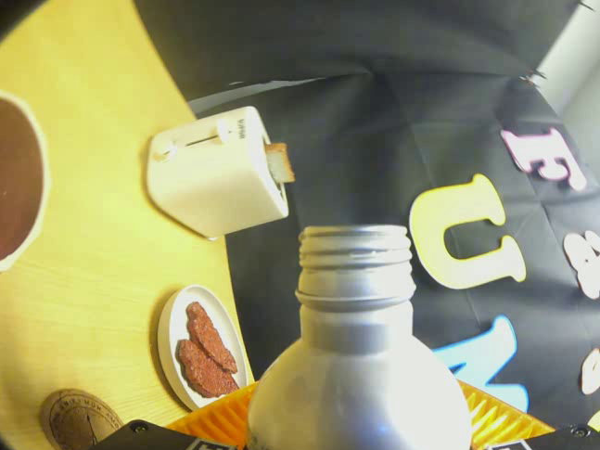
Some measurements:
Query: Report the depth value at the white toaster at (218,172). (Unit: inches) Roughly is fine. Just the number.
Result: 14
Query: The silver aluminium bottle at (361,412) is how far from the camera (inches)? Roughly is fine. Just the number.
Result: 2
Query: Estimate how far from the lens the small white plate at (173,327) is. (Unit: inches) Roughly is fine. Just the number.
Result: 13
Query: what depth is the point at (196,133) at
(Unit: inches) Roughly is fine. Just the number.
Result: 15
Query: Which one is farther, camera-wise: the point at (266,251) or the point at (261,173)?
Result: point at (266,251)
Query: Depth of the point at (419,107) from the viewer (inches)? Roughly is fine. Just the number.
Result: 34
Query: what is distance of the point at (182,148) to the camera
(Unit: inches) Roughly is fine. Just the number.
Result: 14
